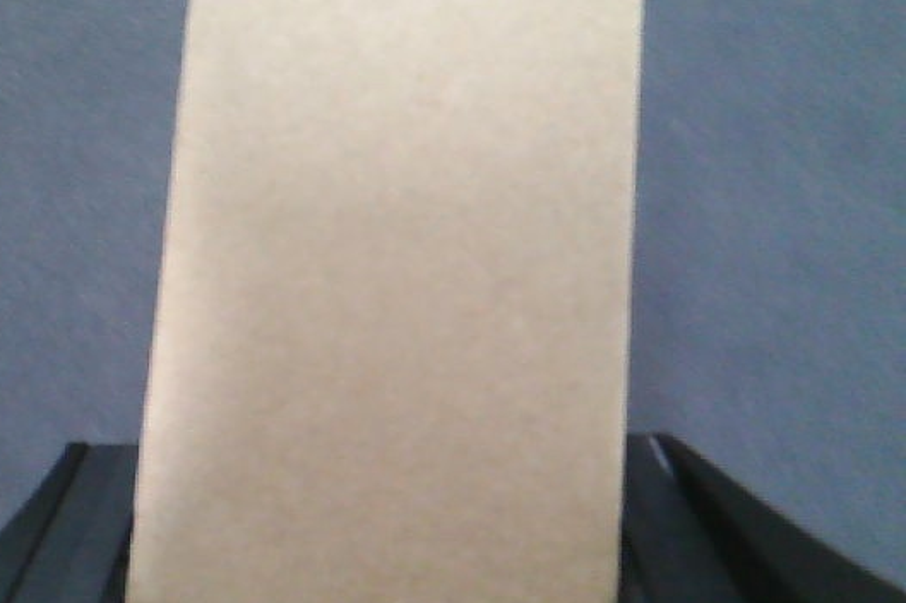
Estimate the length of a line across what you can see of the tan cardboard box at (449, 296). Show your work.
Real size ~ 5.1 cm
Edge pixels: (160, 285), (627, 304)
Apparent size = sqrt((627 - 160)**2 + (304 - 285)**2) = 467 px
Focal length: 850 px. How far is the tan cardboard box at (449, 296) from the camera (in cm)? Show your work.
Distance from the camera = focal length * real size / apparent size = 850 * 5.1 / 467 = 9.3 cm
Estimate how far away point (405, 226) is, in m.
0.090
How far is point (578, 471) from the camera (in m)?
0.095
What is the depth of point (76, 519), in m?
0.091
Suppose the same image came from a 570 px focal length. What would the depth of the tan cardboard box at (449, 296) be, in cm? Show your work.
Distance from the camera = focal length * real size / apparent size = 570 * 5.1 / 467 = 6.2 cm
